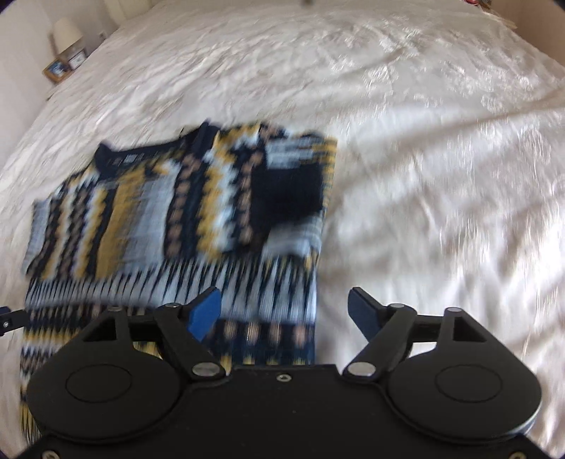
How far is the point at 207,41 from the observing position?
1.528ft

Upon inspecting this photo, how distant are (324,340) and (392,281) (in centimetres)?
6.5

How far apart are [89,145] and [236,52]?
0.311m

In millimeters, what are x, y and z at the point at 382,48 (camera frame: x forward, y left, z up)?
(341, -161, 311)

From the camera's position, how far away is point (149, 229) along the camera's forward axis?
0.722 feet

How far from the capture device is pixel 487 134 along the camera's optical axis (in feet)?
0.722

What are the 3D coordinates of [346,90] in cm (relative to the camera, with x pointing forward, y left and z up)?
(28.3, -7.2, 17.6)

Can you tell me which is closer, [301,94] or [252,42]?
[301,94]

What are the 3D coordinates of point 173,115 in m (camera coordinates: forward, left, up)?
(0.316, 0.160, 0.164)

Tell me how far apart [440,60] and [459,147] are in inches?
9.18

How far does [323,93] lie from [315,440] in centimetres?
32.4

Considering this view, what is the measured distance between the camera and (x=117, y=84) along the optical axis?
1.470ft

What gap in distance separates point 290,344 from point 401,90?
1.027ft

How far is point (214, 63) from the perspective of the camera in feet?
1.261

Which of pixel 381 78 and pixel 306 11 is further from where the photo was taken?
pixel 306 11

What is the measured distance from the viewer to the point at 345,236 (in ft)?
0.670

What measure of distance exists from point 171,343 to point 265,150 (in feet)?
0.685

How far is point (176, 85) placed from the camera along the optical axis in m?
0.367

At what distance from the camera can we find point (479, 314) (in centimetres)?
14.9

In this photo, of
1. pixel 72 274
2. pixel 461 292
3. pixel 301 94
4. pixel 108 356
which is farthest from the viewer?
pixel 301 94

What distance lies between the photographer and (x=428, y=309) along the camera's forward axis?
0.162m

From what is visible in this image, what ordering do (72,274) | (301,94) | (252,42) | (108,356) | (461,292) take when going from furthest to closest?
1. (252,42)
2. (301,94)
3. (72,274)
4. (461,292)
5. (108,356)

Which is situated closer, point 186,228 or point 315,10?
point 186,228
